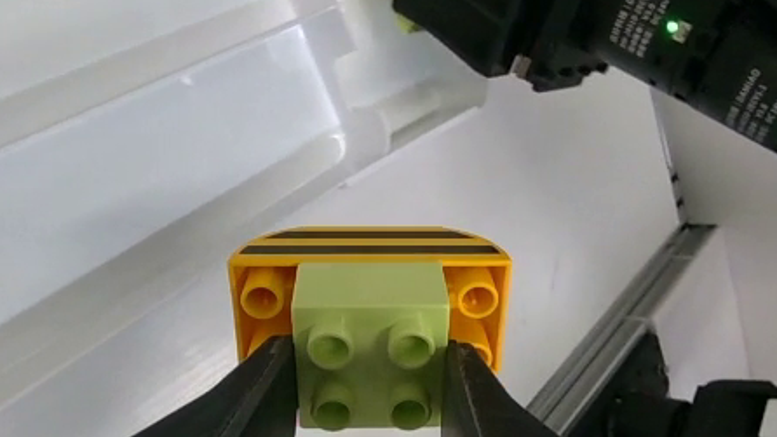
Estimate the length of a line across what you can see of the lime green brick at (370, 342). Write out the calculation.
True span ≈ 3.5 cm
Endpoints: (370, 263), (370, 425)
Span in the image = 425 - 263 = 162 px
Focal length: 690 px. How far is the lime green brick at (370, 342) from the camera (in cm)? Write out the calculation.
Distance = focal length · true span / span in the image = 690 · 3.5 / 162 = 14.9 cm
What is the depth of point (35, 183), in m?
0.28
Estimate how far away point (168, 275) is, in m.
0.33
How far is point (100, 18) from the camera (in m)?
0.30
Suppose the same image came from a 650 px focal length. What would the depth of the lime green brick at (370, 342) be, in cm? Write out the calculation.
Distance = focal length · true span / span in the image = 650 · 3.5 / 162 = 14.0 cm
